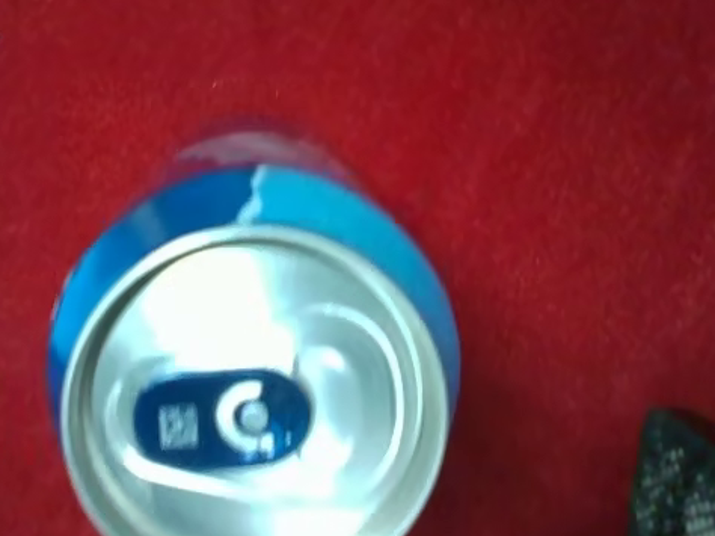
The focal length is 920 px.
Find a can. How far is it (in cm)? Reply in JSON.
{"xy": [255, 337], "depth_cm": 12.9}
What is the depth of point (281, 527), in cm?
13.5
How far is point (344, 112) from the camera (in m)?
0.287
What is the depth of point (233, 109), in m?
0.285
